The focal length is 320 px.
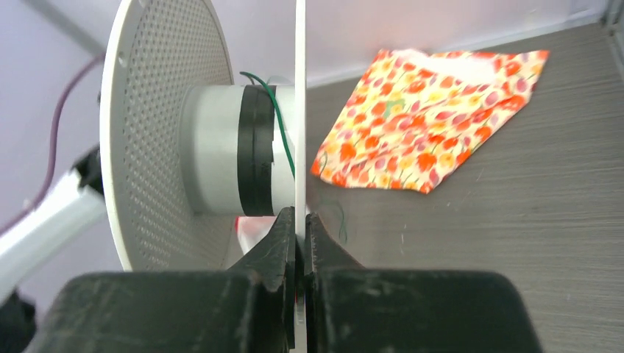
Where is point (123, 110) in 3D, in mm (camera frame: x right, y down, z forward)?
(-64, -24, 110)

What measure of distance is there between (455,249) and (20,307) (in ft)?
2.172

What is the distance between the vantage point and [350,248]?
2.085ft

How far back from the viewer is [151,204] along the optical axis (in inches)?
5.11

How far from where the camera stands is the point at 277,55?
85.3 centimetres

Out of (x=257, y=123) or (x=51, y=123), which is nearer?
(x=257, y=123)

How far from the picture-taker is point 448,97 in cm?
66.2

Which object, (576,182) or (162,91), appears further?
(576,182)

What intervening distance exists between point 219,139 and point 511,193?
56.2cm

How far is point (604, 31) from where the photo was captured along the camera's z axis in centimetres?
60.8

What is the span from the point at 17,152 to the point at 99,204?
538 mm

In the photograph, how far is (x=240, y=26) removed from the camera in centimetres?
78.6

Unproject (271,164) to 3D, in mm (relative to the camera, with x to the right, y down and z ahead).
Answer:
(-18, -8, 161)

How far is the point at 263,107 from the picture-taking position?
0.164 metres

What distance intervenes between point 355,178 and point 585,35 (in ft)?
1.730

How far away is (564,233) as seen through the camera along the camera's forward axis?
494 mm

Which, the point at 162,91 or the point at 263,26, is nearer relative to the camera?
the point at 162,91

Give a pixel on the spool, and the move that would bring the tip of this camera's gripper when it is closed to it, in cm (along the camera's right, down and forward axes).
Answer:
[147,110], offset (-6.1, -4.6, -2.4)
